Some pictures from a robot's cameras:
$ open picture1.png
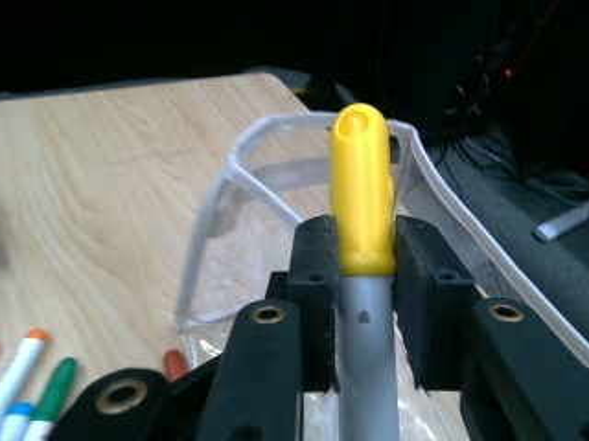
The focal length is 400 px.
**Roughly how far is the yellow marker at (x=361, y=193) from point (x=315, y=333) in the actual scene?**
I'd say 5.1 centimetres.

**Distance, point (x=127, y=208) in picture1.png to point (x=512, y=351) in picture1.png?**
roughly 44.7 centimetres

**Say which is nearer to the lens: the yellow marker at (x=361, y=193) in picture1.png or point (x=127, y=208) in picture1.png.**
The yellow marker at (x=361, y=193) in picture1.png, it seems.

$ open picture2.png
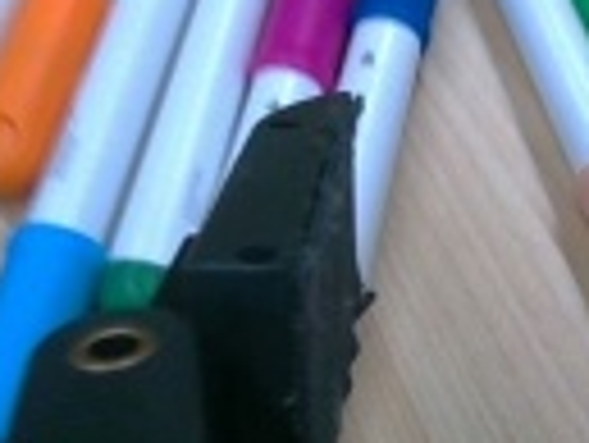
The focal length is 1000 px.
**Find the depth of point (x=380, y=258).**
About 19.3 centimetres.

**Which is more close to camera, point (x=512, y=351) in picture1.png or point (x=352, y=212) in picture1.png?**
That's point (x=512, y=351) in picture1.png.

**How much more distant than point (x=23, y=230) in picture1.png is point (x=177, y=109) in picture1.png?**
I'd say 17.4 centimetres.

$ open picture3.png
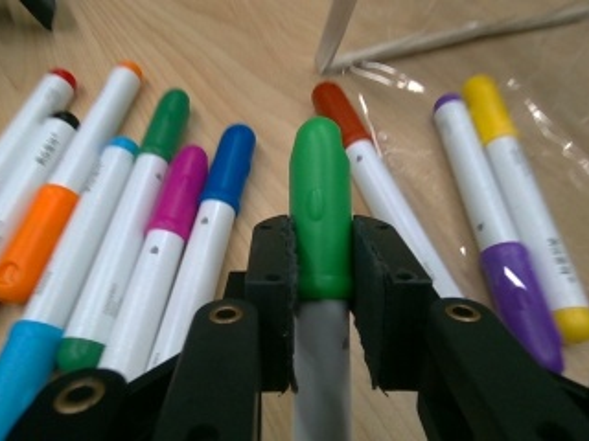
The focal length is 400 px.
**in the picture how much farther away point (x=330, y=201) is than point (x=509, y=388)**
About 4.7 centimetres.

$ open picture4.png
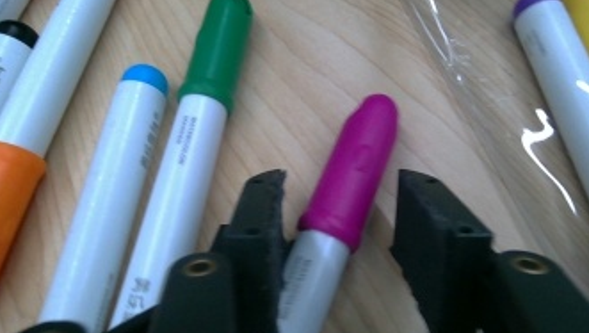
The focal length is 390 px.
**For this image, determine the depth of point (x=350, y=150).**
It's about 10.9 centimetres away.

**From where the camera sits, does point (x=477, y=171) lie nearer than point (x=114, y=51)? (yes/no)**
Yes

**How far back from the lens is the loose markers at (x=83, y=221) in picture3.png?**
The camera is 15.3 centimetres from the loose markers at (x=83, y=221) in picture3.png.

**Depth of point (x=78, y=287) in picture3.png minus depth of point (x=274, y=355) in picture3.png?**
By about 6.7 centimetres.

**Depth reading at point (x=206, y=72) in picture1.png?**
The camera is 137.7 centimetres from point (x=206, y=72) in picture1.png.

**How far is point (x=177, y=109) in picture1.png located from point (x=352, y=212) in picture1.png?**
Best guess: 52.9 centimetres.

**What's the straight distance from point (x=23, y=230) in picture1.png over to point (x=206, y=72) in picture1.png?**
The distance is about 109.4 centimetres.

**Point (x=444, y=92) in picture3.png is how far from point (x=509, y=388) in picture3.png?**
Roughly 19.9 centimetres in a straight line.

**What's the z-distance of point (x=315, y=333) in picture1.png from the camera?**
Approximately 7.3 centimetres.

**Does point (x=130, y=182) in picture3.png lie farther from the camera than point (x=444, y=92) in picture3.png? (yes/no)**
No

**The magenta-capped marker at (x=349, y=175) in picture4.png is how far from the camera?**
Depth: 10.6 centimetres.

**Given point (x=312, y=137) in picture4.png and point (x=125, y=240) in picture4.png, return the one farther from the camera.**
Point (x=312, y=137) in picture4.png, it's more distant.

